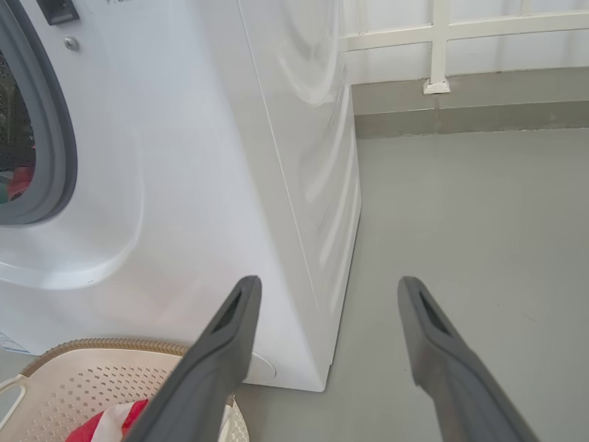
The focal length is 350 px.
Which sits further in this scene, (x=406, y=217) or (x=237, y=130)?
(x=406, y=217)

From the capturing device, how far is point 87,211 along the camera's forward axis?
1.038 feet

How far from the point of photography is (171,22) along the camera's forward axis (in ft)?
0.559

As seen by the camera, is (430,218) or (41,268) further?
(430,218)

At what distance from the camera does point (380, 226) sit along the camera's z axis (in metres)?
0.674

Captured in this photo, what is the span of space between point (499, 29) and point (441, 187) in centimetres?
43.2

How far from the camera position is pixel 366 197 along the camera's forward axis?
2.480 ft

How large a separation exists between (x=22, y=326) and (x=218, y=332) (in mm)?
564

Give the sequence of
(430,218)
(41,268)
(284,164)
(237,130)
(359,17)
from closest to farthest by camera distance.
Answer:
(237,130), (284,164), (41,268), (430,218), (359,17)

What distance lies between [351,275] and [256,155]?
408mm

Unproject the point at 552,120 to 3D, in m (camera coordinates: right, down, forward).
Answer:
(0.664, -0.261, 0.843)

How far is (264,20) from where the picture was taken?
0.228 m

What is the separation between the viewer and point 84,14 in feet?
0.640

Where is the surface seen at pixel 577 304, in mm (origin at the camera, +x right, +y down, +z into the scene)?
(407, 121, 462)

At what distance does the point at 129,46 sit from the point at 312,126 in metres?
0.190

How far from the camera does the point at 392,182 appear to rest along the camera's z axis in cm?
78.1

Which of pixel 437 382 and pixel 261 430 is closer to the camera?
pixel 437 382

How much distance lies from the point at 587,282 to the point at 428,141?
506 millimetres

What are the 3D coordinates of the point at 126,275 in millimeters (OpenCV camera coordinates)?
(-159, 52, 331)

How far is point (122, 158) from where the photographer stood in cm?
26.1

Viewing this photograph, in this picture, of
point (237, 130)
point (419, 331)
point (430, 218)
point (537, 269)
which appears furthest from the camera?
point (430, 218)

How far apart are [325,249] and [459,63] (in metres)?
0.869

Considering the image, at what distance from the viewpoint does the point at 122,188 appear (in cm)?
28.2
